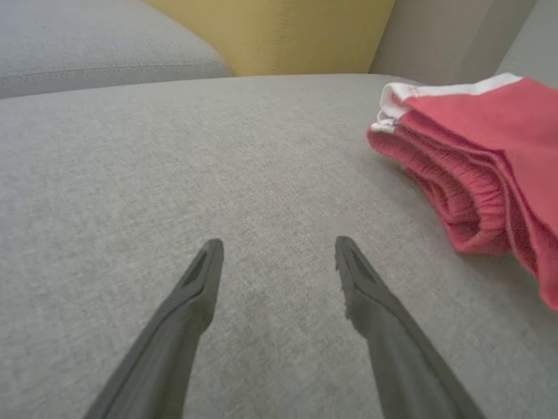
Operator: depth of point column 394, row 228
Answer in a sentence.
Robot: Its depth is about 17.6cm.
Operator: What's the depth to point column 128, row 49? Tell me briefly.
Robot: About 43.6cm from the camera.
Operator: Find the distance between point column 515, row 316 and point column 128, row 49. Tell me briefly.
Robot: Around 55.2cm, point to point.
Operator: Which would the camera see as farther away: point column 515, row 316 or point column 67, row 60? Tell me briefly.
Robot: Point column 67, row 60, by depth.
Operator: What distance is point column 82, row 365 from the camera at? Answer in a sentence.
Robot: It's about 8.9cm away.
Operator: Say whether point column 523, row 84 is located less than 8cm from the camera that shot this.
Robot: no
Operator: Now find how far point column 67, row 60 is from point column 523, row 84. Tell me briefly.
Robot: Looks like 50.7cm.
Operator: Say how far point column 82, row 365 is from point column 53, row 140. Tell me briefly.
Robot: 15.0cm or so.
